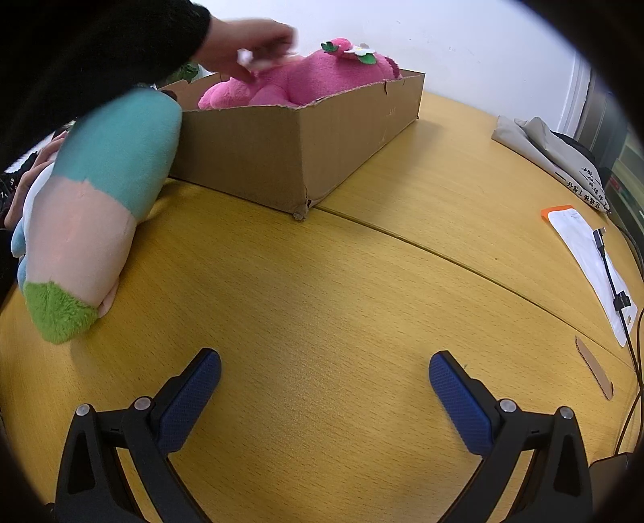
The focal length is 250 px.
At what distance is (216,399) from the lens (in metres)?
0.10

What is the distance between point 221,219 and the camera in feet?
0.58

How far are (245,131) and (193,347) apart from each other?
0.14 meters

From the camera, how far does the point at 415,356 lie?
0.374ft

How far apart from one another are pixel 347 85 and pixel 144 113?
0.20m

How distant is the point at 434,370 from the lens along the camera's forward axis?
9.9 cm

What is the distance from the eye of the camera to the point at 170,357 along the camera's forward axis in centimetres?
11.3

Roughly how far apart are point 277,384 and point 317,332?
33 millimetres

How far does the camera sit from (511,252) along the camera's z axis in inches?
6.15

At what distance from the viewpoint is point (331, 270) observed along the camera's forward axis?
14.6cm

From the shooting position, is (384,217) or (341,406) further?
(384,217)

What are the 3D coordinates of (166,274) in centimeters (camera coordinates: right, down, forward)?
(-10.8, -0.3, 14.7)

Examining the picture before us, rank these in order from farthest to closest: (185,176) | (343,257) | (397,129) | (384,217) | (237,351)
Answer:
(397,129) > (185,176) > (384,217) > (343,257) > (237,351)

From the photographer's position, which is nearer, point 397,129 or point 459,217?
point 459,217

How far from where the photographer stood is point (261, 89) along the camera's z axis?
0.26 m

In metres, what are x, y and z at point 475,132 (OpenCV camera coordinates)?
(0.290, -0.275, 0.342)

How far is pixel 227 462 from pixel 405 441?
82 millimetres
